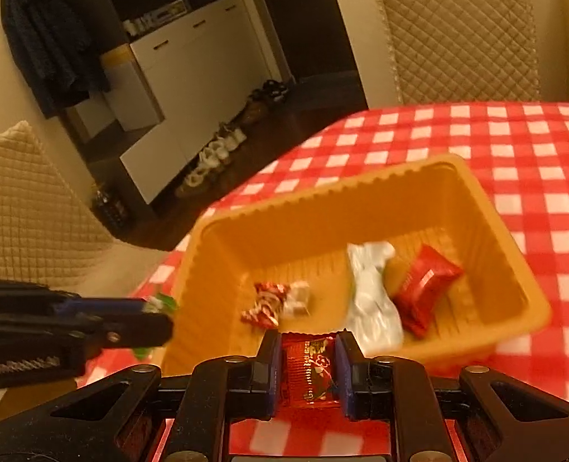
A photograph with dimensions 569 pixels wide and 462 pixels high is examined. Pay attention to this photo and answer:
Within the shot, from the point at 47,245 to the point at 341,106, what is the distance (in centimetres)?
202.0

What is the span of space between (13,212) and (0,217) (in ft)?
0.145

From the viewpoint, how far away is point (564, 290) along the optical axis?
0.285 metres

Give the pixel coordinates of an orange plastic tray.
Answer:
[505,224]

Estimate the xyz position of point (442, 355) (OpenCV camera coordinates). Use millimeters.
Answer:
(90, 71, 221)

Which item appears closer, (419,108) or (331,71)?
(419,108)

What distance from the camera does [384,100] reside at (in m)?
1.433

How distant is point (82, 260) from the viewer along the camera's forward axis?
1254 millimetres

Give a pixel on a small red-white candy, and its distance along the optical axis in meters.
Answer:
[266, 305], 0.373 meters

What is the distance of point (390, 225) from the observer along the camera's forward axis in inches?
15.81

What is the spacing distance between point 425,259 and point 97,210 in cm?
223.0

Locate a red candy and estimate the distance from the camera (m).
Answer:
(424, 285), 0.302 m

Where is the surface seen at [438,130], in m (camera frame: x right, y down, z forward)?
(0.210, -0.140, 0.538)

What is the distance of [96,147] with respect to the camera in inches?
88.70

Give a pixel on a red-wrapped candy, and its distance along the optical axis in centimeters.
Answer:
(312,374), 12.2 centimeters

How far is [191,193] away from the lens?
2.321 metres

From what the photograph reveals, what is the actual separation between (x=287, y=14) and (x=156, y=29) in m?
1.172

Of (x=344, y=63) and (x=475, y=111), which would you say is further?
(x=344, y=63)

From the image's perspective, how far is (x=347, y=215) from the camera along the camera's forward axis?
40.4cm

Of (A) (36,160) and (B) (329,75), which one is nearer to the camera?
(A) (36,160)

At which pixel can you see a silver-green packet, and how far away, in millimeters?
(371, 296), 326 millimeters

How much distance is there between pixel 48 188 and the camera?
1162 millimetres
